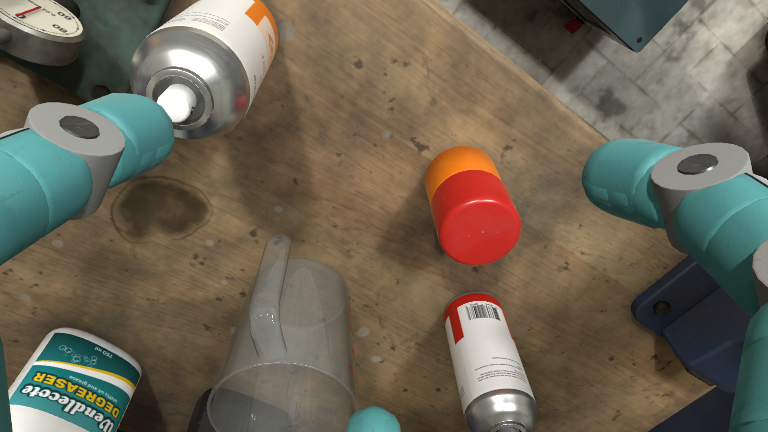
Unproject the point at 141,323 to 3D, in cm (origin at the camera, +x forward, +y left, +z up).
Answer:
(53.9, 25.8, -11.5)

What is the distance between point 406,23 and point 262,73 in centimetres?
12.9

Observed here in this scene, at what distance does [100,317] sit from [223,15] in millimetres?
382

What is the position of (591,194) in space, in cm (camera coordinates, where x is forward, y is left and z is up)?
(14.2, -5.8, 0.6)

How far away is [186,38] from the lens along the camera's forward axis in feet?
0.845

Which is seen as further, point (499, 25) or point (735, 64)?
point (735, 64)

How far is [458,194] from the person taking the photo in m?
0.384

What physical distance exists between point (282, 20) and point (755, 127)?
153.9 cm

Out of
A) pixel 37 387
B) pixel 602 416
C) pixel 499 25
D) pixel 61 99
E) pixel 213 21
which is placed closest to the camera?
pixel 213 21

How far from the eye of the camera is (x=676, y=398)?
0.653 meters

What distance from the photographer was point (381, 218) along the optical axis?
48.2cm

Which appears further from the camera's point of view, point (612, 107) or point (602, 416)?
point (612, 107)

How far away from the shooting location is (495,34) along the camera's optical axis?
1255 millimetres

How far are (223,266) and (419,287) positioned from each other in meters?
0.200

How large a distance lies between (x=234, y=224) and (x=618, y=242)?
0.380m

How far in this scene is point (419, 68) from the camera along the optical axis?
40.7 cm

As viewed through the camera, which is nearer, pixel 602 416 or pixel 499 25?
pixel 602 416

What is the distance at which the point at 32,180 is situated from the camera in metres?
0.096

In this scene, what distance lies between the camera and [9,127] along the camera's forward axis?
0.417 metres

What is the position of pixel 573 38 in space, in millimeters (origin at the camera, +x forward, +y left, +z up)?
(1270, -476, 445)

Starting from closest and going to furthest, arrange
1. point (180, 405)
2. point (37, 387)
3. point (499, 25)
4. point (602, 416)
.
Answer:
point (37, 387) < point (180, 405) < point (602, 416) < point (499, 25)

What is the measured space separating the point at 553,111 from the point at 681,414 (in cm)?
135.4

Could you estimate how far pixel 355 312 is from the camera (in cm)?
54.5
